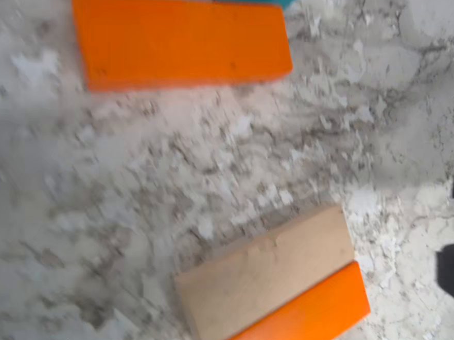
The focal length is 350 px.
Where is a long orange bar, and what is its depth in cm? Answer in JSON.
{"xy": [151, 42], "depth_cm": 13.0}
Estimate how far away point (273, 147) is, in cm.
17.3
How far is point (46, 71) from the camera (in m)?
0.126
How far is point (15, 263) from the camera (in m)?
0.121
